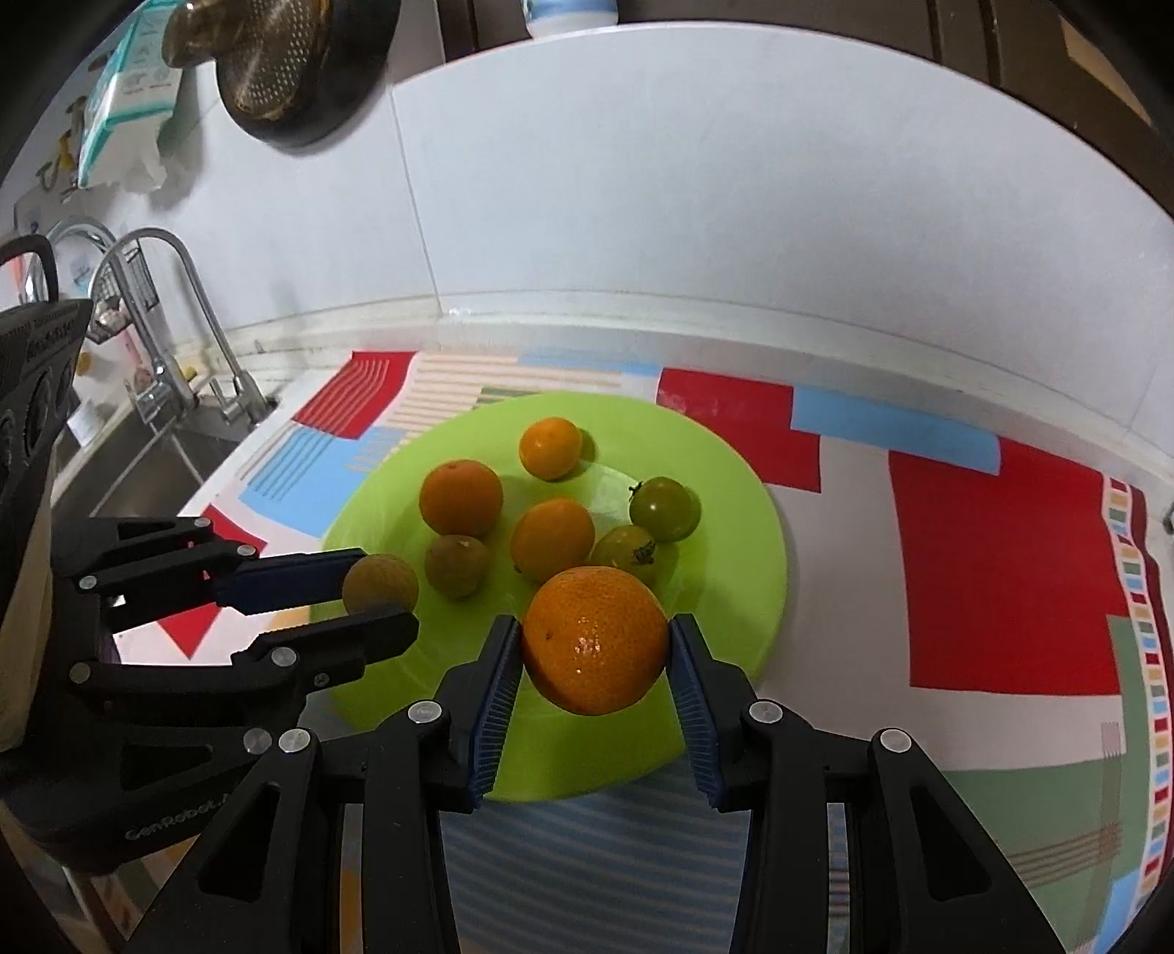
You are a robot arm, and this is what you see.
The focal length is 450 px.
(1) i wonder if the large orange seen at [596, 627] is wider than 2 centimetres
True or false?
Solution: True.
(2) Checking: how far is the green plate from my camera right now? No need to be exact. Spell it out.
Solution: Eighteen centimetres.
(3) Need depth of the large orange seen at [596, 627] from the camera. No need to be exact. Spell it out.
Solution: Ten centimetres.
